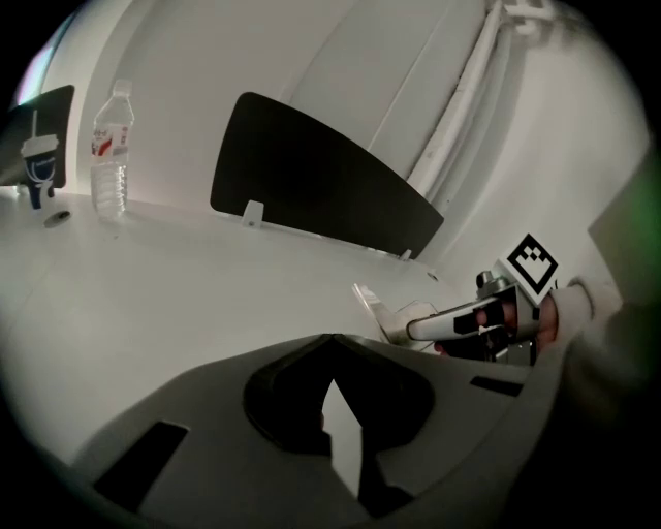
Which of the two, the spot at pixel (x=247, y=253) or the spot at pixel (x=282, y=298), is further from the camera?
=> the spot at pixel (x=247, y=253)
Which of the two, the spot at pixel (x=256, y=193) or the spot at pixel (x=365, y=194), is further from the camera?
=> the spot at pixel (x=365, y=194)
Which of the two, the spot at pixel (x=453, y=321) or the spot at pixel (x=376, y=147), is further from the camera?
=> the spot at pixel (x=376, y=147)
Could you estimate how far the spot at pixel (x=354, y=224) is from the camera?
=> 435 mm
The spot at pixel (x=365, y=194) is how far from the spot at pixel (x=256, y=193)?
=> 263 mm
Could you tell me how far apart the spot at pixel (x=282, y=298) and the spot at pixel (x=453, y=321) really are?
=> 216 mm
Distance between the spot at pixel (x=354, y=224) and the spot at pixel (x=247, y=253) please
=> 296 mm
